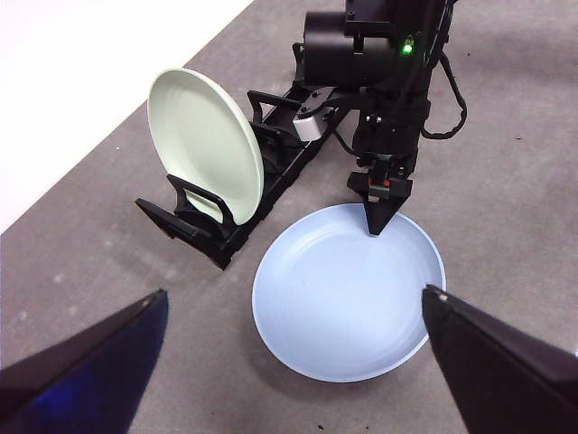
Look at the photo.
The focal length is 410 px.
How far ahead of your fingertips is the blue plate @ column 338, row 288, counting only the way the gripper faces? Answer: 27.7 centimetres.
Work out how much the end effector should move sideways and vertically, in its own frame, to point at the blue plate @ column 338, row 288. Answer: Right by 4.6 centimetres and down by 15.8 centimetres.
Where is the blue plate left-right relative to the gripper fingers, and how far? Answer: Right by 4.6 centimetres.
